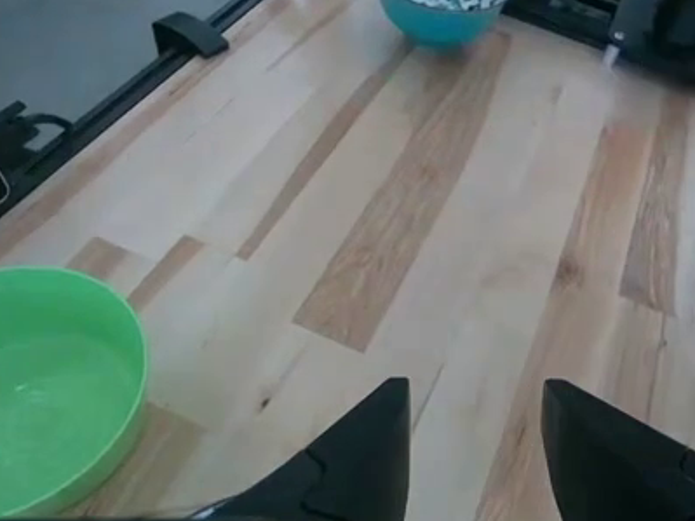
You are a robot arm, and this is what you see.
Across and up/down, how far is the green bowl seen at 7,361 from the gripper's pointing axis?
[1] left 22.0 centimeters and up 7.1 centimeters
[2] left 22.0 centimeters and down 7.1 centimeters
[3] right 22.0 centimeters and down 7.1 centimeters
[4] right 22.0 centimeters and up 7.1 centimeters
[2] left 22.0 centimeters and down 7.1 centimeters
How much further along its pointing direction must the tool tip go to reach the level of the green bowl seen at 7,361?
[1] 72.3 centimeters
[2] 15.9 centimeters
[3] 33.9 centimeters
[2] 15.9 centimeters
